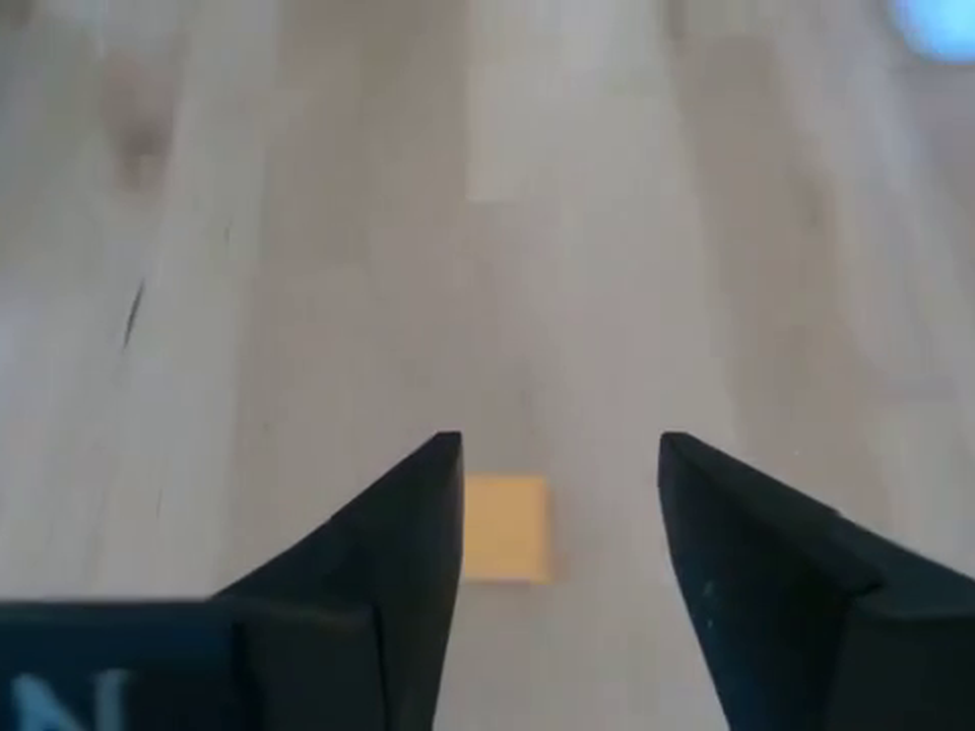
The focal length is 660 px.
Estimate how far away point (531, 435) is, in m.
0.24
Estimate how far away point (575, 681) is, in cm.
20.7
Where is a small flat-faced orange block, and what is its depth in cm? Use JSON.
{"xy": [508, 526], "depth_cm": 22.4}
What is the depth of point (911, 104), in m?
0.28
